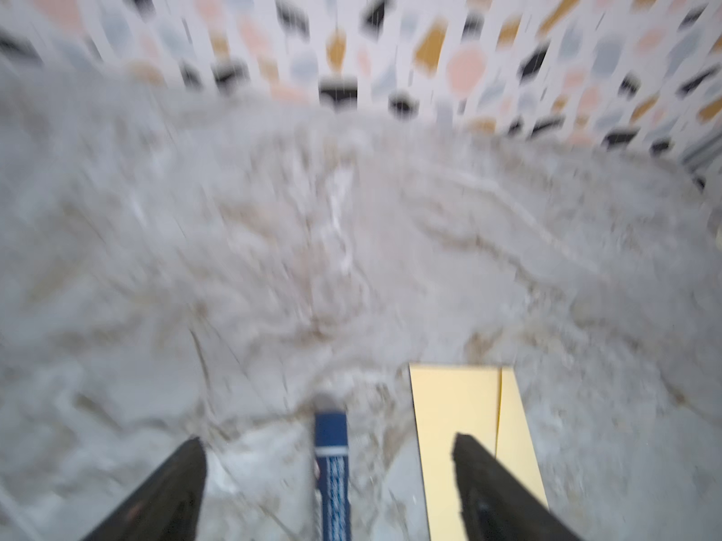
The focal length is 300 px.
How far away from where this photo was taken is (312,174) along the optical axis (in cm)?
36.5

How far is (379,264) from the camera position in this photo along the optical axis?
33.0 centimetres

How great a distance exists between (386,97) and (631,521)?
0.520m

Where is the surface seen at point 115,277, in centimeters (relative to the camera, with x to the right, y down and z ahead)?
(-21.8, 0.6, 24.7)

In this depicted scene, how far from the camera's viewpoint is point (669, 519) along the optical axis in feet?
0.949

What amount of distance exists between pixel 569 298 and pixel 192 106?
504 millimetres

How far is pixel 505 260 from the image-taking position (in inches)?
15.10

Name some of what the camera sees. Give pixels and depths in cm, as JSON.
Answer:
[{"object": "glue stick", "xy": [331, 468], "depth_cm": 21.4}, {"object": "envelope", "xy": [457, 421], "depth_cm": 27.3}]

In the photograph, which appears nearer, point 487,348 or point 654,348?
point 487,348

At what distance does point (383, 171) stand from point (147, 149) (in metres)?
0.276

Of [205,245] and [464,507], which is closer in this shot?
[464,507]

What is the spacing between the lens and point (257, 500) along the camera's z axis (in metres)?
0.206

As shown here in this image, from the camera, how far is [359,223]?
1.145 feet

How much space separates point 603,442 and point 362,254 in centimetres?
28.5

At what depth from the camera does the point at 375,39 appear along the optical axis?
40.1cm

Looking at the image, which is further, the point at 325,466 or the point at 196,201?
the point at 196,201

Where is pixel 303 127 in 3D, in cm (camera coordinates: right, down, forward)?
(-7.8, -17.4, 39.9)

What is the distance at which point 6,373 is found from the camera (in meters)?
0.195
